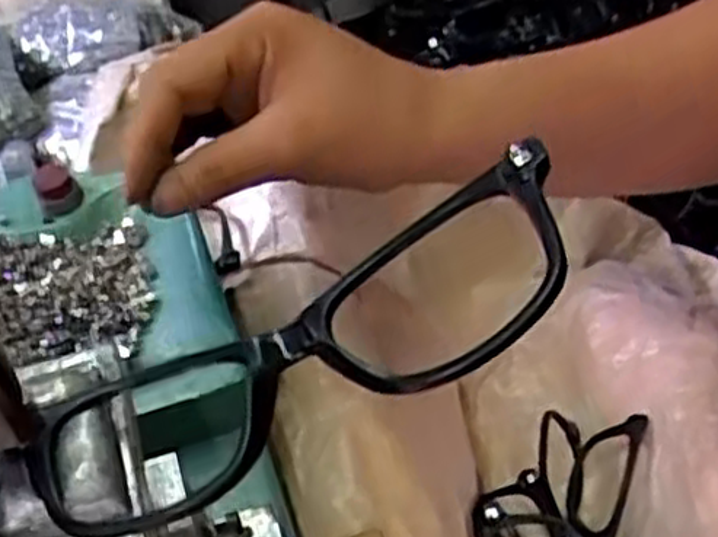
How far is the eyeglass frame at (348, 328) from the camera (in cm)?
22.3
